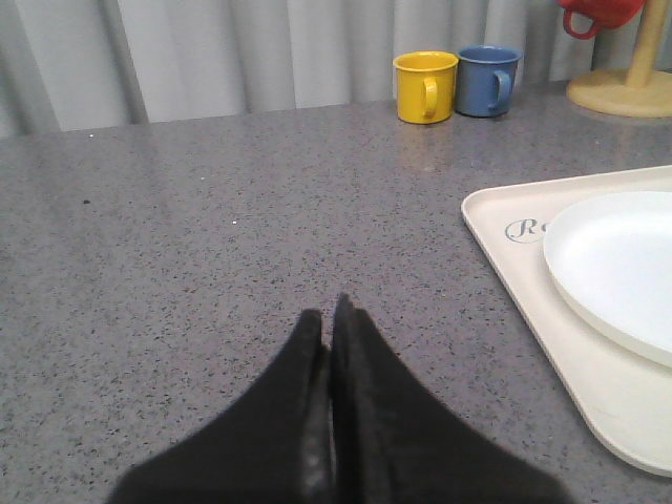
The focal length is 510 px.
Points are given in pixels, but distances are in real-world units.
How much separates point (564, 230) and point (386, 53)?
0.40 m

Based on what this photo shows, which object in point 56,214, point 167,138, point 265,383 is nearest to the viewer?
point 265,383

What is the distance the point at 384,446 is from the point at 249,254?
367 mm

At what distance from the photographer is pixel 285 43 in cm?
67.4

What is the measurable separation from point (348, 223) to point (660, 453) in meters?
0.28

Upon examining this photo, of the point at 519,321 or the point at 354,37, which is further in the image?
the point at 354,37

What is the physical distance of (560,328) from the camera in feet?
1.08

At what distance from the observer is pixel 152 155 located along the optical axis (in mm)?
609

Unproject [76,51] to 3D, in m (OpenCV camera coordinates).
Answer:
(-0.325, -0.220, 0.648)

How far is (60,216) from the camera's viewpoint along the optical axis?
0.50m

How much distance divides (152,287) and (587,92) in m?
0.56

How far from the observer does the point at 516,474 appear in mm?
60

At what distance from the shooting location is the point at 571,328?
0.33 metres

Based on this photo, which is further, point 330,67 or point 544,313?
point 330,67

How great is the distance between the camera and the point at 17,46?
25.70 inches

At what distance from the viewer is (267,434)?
0.07 metres

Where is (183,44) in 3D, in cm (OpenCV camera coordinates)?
(-19.3, -23.2, 65.2)

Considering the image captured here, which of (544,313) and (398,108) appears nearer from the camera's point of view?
(544,313)

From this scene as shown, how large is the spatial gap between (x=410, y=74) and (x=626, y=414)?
0.43 meters

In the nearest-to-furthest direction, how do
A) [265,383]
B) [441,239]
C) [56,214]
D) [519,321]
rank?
[265,383] → [519,321] → [441,239] → [56,214]

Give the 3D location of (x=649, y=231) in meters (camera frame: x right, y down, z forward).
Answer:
(0.241, 0.002, 0.401)

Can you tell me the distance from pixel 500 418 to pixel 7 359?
312mm

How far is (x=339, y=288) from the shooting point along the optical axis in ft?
1.24
